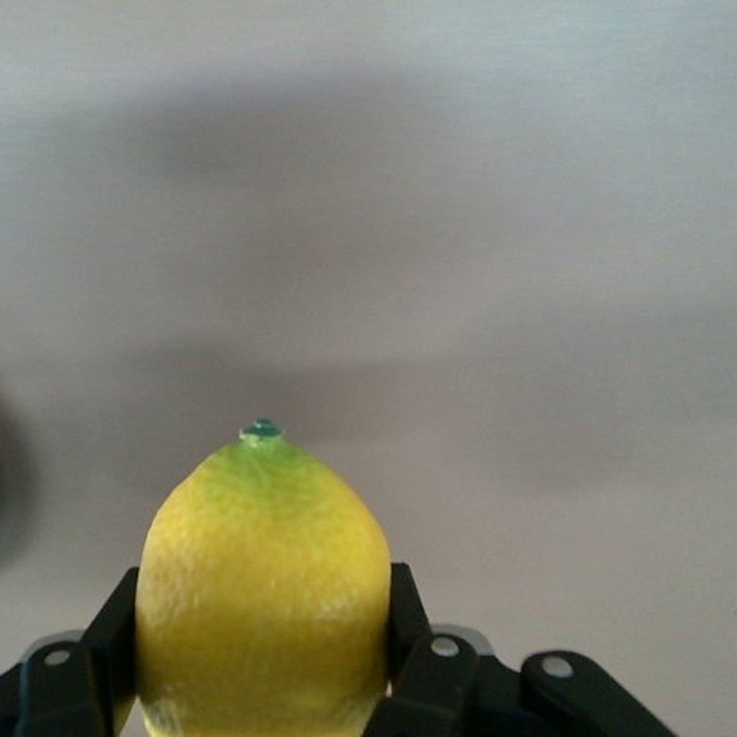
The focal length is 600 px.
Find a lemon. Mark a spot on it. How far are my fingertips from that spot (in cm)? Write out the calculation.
Where the fingertips would meet: at (268, 587), depth ~ 16.4 cm
Lemon: at (264, 579), depth ~ 11.2 cm
Forward = object depth - fingertip depth = 11.2 - 16.4 = -5.2 cm
Right of the fingertips ~ 0.3 cm
Down from the fingertips ~ -2.0 cm
Total distance = sqrt(forward**2 + right**2 + down**2) = sqrt((-5.2)**2 + 0.3**2 + (-2.0)**2) = 5.6 cm
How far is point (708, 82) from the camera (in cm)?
18.0
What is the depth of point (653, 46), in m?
0.179
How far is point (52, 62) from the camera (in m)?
0.208
